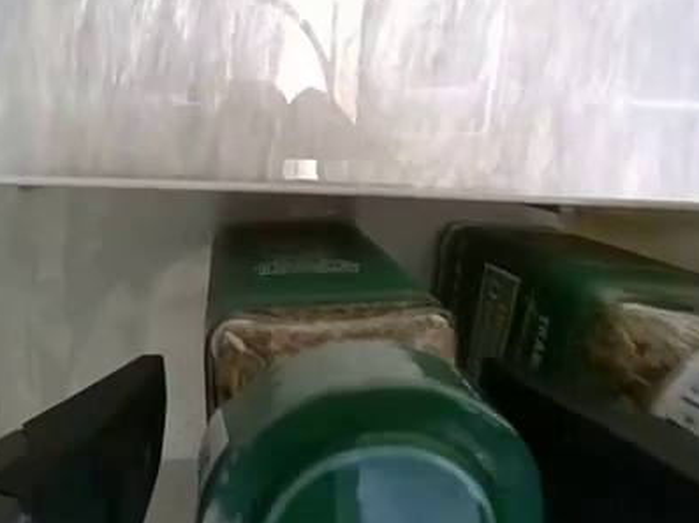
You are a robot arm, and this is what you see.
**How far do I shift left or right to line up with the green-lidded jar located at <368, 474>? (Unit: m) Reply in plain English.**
That's 0.001 meters right.

